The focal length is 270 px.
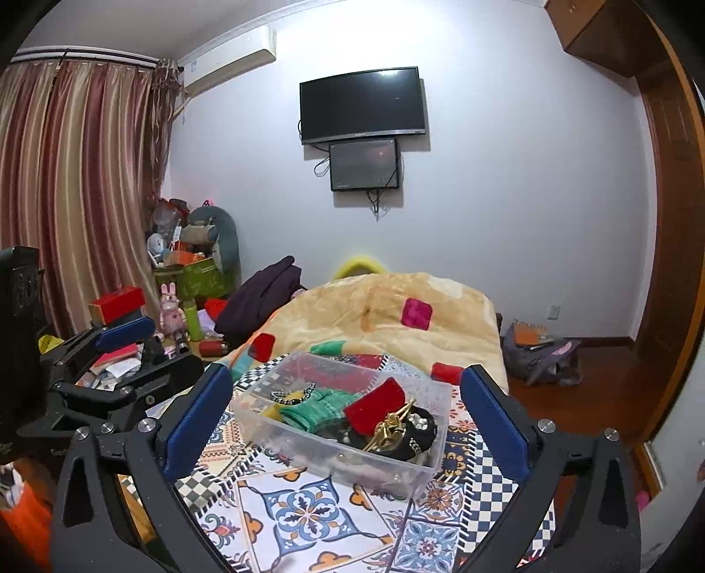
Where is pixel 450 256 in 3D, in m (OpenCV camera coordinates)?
(0.616, -0.207, 1.491)

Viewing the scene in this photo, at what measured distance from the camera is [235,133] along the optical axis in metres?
1.619

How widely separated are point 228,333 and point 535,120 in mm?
1933

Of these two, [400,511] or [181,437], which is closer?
[181,437]

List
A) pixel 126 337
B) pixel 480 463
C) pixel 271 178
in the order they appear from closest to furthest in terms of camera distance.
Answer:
pixel 126 337, pixel 480 463, pixel 271 178

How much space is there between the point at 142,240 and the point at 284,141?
124.7cm

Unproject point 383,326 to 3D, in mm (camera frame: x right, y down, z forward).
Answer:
(111, 96, 765)

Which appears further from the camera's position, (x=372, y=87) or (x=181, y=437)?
(x=372, y=87)

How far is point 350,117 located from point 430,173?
0.559 m

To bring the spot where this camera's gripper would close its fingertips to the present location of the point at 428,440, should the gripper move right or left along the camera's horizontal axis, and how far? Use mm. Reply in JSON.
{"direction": "right", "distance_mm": 90}

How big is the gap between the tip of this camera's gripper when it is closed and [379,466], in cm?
19.0

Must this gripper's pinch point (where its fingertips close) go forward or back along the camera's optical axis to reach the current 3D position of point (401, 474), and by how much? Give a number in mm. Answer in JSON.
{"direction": "forward", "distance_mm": 106}

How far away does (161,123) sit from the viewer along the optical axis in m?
1.587

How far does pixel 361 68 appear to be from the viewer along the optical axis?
1.254 meters

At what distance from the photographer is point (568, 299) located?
4.309 ft

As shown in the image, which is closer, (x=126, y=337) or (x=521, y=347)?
(x=126, y=337)

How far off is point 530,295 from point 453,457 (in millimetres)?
1499

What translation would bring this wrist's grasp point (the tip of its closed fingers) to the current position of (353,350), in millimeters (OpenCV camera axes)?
(21, 101, 513)

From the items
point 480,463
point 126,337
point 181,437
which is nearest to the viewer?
point 181,437

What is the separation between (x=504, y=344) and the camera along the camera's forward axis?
4.431 ft

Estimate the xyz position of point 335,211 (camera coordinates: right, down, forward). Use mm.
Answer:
(-56, -493, 1612)

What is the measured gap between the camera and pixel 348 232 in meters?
1.630

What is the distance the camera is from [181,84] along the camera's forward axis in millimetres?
1523

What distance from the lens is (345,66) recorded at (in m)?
1.272

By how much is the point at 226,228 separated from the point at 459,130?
162.9 cm

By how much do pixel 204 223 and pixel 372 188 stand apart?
1.214 meters

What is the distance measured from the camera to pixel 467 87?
1.119m
